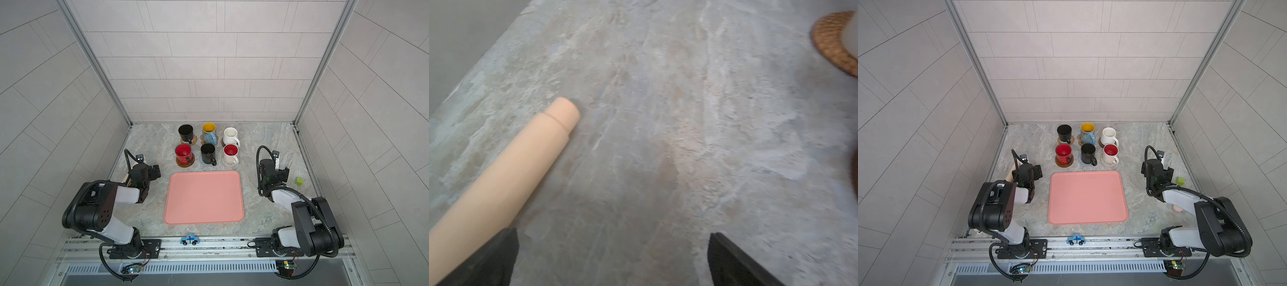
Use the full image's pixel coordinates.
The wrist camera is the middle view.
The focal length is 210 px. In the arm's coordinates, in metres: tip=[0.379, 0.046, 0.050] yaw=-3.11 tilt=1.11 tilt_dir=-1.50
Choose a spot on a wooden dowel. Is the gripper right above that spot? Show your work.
Wooden dowel: at (507, 176)
Spot straight below the gripper: (617, 252)
Error right in the image ~ -0.068 m
Error up in the image ~ 0.037 m
Image right, in the arm's axes = (cos(yaw), sin(yaw)) = (cos(-3.11), sin(-3.11)) = (-1.000, -0.032)
Image up, in the arm's axes = (-sin(yaw), cos(yaw)) = (0.032, -1.000)
Move = error right * image right + error up * image up = -0.068 * (-1.000, -0.032) + 0.037 * (0.032, -1.000) = (0.069, -0.035) m
Target = tip + move = (0.379, 0.046) + (0.069, -0.035) = (0.448, 0.011) m
Length of the move = sqrt(0.069**2 + (-0.035)**2) = 0.077 m
Lined up (within 0.02 m)? 0.077 >= 0.02, so no
